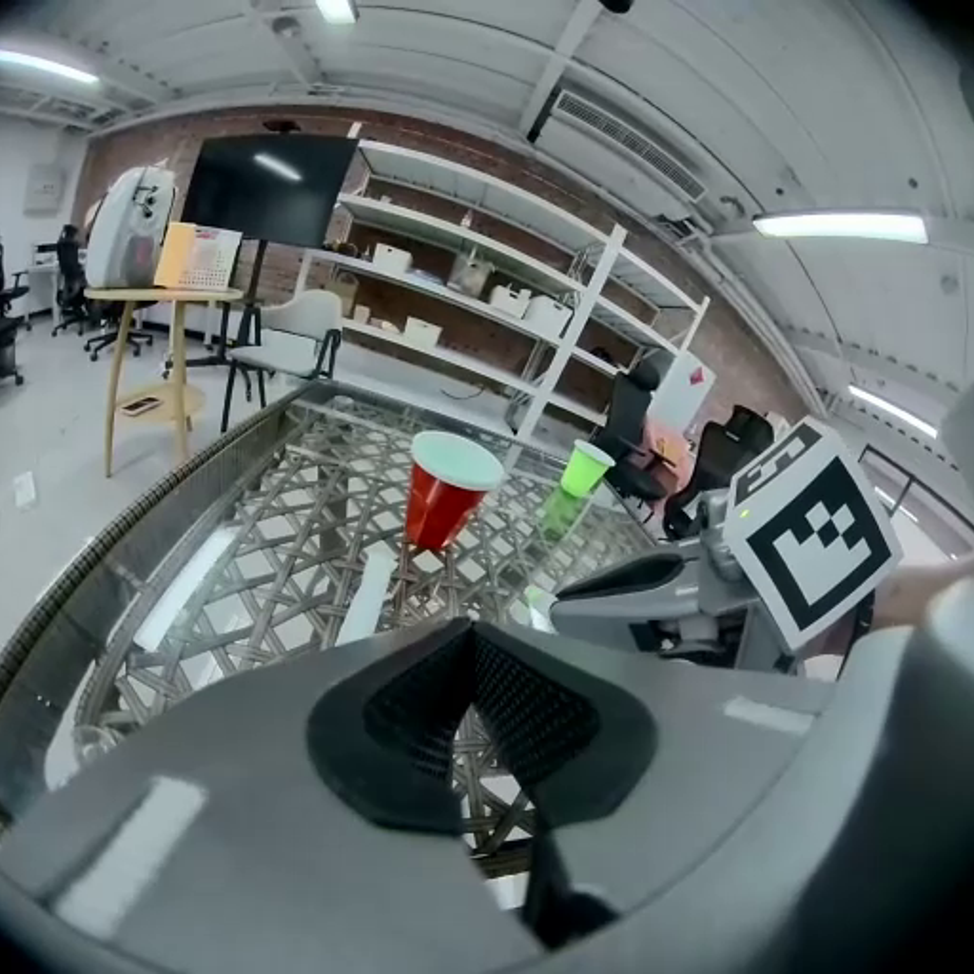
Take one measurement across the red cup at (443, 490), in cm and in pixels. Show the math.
True size ~ 5.8 cm
Endpoints: (409, 488), (485, 494)
Apparent size = sqrt((485 - 409)**2 + (494 - 488)**2) = 76 px
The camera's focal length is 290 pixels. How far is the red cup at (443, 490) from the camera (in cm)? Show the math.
Distance from the camera = focal length * true size / apparent size = 290 * 5.8 / 76 = 22.1 cm
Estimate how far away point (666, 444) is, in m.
2.19
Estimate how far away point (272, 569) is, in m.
0.18
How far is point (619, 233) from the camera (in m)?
1.55
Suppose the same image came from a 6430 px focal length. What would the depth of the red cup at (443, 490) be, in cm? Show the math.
Distance from the camera = focal length * true size / apparent size = 6430 * 5.8 / 76 = 490.7 cm
